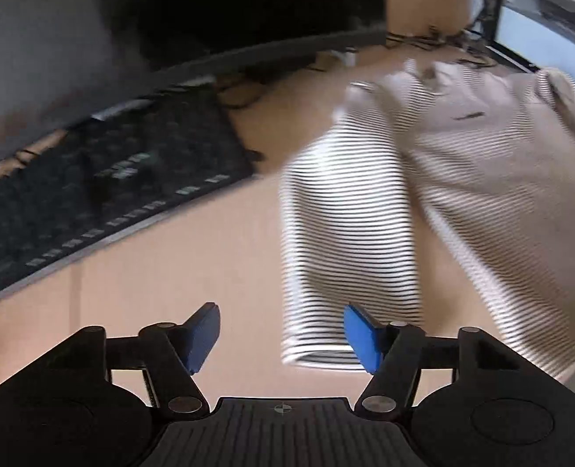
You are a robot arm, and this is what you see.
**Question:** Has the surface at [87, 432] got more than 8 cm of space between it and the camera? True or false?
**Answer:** False

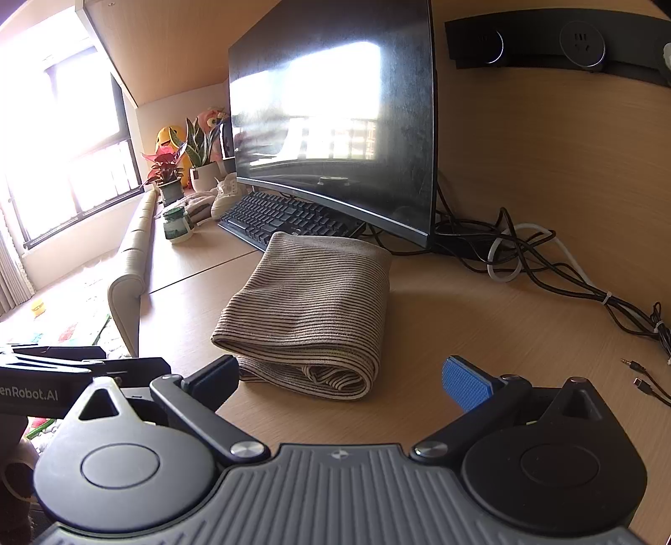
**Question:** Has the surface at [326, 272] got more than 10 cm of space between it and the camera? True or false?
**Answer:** True

